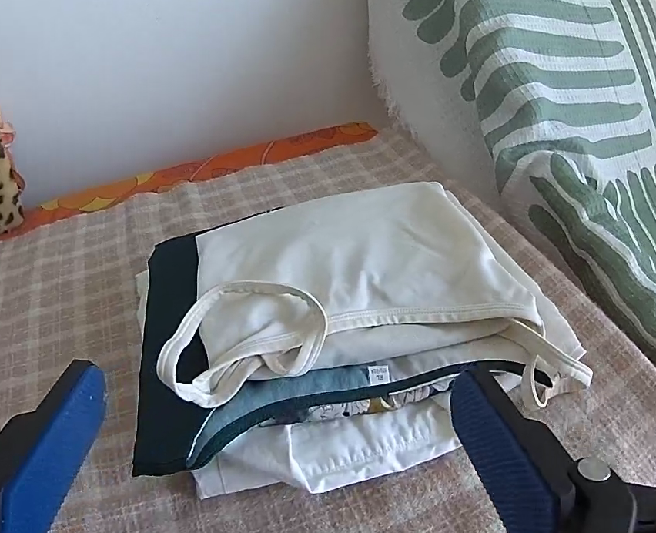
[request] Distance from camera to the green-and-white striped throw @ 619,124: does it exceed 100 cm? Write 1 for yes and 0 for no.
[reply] 0
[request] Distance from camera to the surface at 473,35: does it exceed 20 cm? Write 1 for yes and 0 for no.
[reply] 1
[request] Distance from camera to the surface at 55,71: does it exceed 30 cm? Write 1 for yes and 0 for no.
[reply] 1
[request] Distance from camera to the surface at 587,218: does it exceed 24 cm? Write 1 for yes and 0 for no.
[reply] 1
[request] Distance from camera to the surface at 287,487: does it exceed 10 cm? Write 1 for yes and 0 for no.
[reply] 1
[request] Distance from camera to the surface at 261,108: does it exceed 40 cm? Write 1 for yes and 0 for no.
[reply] 1
